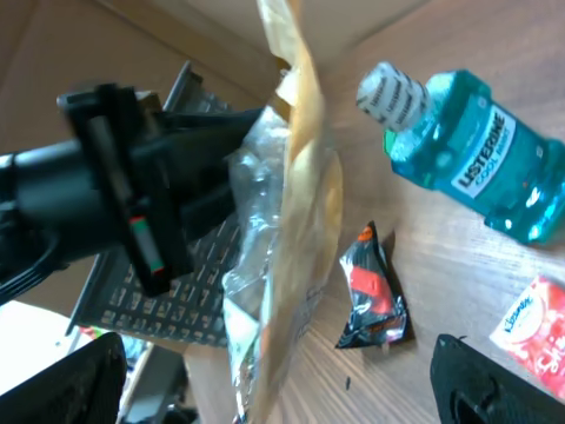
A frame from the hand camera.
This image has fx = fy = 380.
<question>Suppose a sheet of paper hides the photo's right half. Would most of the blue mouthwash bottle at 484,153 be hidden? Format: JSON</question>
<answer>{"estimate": "yes"}</answer>
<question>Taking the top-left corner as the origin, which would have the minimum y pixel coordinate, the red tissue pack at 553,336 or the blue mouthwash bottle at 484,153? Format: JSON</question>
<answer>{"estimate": "the blue mouthwash bottle"}</answer>
